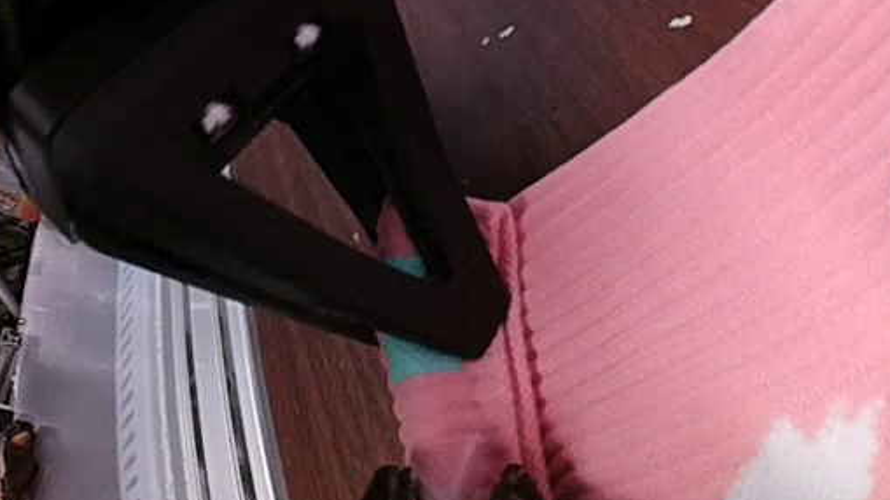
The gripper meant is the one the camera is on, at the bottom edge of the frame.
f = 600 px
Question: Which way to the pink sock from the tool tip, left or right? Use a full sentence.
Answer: In this image, the pink sock sits on the gripper's right.

